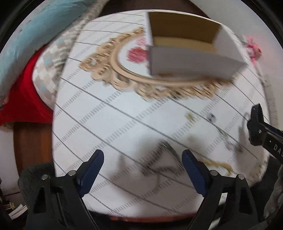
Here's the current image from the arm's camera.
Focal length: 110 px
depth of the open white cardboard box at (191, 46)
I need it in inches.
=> 7.8 in
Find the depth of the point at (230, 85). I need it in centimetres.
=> 18.2 cm
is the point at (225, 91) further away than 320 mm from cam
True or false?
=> false
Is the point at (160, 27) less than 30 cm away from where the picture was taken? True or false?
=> true
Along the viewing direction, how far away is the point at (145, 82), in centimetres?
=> 19.4 cm
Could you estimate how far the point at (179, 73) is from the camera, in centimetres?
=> 19.2 cm
